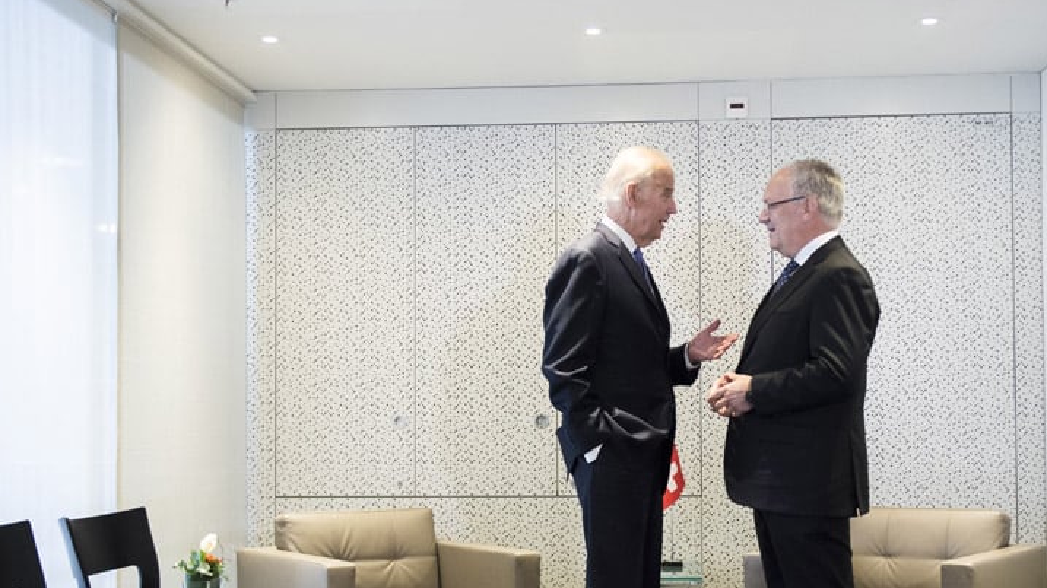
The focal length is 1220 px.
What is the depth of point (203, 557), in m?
3.893
